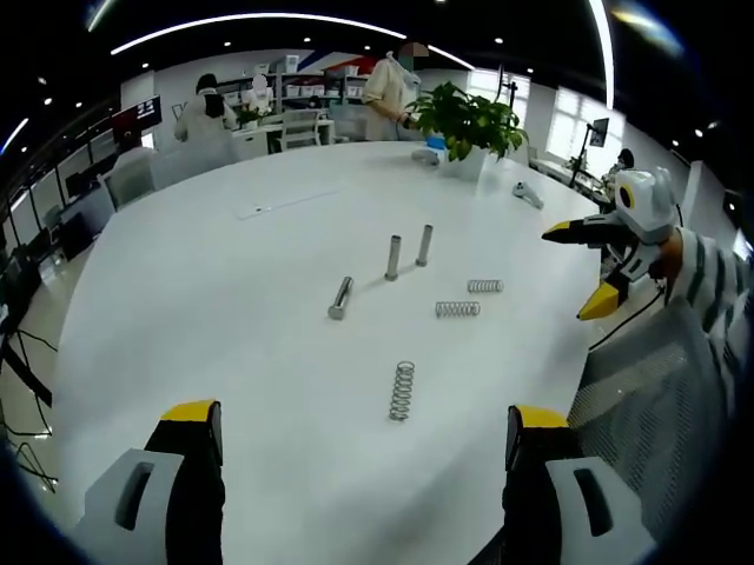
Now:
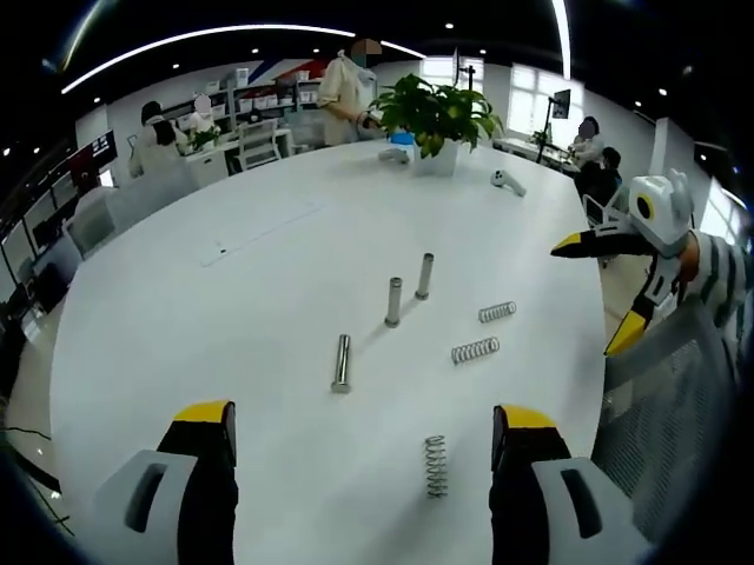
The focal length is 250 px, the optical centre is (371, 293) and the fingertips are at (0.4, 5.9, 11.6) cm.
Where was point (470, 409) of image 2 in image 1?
[445, 353]
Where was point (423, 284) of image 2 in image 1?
[423, 252]
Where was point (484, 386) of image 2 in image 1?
[462, 340]
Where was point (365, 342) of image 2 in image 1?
[363, 288]
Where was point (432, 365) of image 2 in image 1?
[418, 314]
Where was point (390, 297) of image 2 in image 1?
[391, 253]
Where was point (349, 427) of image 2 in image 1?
[336, 345]
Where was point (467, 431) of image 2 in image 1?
[437, 369]
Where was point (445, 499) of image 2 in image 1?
[407, 424]
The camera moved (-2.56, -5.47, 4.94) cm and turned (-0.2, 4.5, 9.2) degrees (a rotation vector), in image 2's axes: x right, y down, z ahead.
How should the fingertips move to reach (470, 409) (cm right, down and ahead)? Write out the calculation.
In image 1: (445, 353)
Lens distortion: too large to triangulate
Estimated depth ≈ 19.1 cm
Right of the camera ≈ 8.8 cm
Down from the camera ≈ 10.3 cm
From the fingertips = (right, down, depth) - fingertips = (8.8, 10.3, 19.1) - (0.4, 5.9, 11.6) = (8.4, 4.4, 7.5) cm
Between the fingers? no
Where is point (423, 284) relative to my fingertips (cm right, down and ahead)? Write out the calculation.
In image 1: (423, 252)
Lens distortion: small
With the camera's turn undone = (423, 252) rotated by (0.2, -4.5, -9.2) degrees = (396, 245)
Disparity in y = 245 - 284 = -39 px
Pixels from centre = 245 - 293 = -48 px
Depth = (focal length * move down - pixels from centre * move ahead) / disparity = (250 * (-5.47) - (-48) * 4.94) / (-39) = (-1367.5 - (-237.12)) / (-39) = -1130.38 / (-39) = 29.0 cm
Right of the camera ≈ 6.2 cm
Down from the camera ≈ -1.0 cm
From the fingertips = (right, down, depth) - fingertips = (6.2, -1.0, 29.0) - (0.4, 5.9, 11.6) = (5.8, -6.9, 17.4) cm
Between the fingers? no
